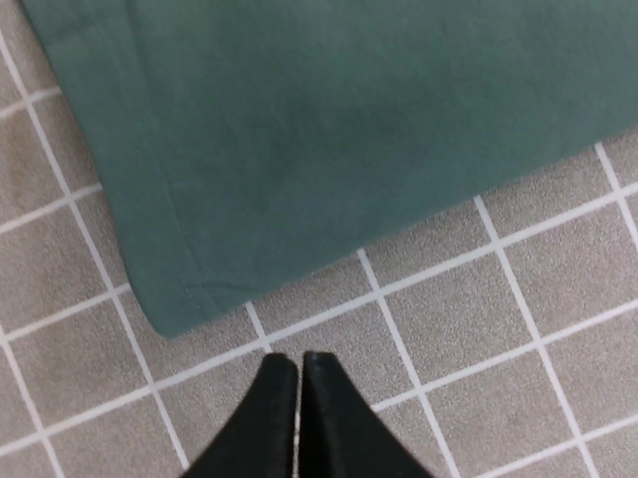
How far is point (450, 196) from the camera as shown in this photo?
227 mm

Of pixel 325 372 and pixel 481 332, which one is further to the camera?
pixel 481 332

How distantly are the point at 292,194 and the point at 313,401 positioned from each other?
0.137 metres

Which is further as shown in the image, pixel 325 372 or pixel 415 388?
pixel 415 388

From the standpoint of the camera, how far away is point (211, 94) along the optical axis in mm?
224

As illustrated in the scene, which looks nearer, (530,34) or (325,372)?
(325,372)

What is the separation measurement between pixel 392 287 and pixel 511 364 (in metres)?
0.053

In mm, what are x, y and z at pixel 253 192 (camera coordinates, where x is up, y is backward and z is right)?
(17, -226, -25)

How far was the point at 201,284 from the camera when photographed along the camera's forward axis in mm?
224

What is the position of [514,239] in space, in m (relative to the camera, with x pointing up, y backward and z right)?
(0.000, -0.228, 0.073)

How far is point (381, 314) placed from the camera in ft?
0.748

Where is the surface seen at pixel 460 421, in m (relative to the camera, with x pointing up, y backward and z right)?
(-0.069, -0.229, 0.053)

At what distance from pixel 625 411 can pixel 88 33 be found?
0.245 metres

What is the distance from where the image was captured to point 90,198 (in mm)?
225

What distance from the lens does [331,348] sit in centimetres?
22.8

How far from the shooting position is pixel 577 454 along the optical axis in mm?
230

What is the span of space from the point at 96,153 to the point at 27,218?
38 mm

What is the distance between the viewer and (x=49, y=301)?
0.745 ft

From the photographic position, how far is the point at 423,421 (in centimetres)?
22.9

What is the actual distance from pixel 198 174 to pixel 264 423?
0.152 metres

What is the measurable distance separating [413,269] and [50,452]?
6.19 inches
